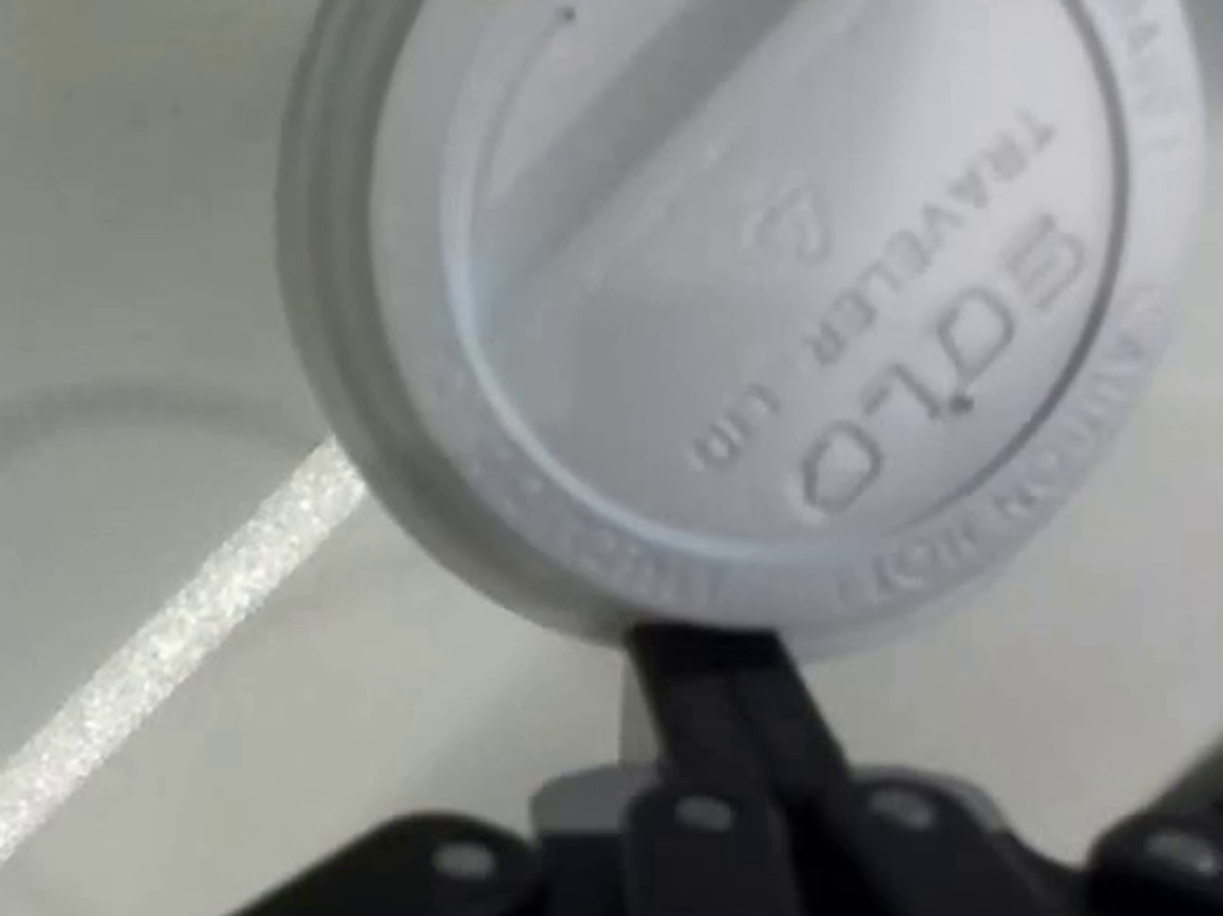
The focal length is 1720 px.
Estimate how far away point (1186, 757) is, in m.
0.322
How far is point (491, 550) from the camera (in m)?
0.159
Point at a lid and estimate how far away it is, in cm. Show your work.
Pixel: (803, 177)
Endpoints: (280, 170), (1203, 170)
Size in the image = 1203 - 280 = 923 px
Physical size: about 8.2 cm
Distance from the camera = focal length * physical size / size in the image = 1720 * 8.2 / 923 = 15.3 cm
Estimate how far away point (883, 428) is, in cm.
15.5
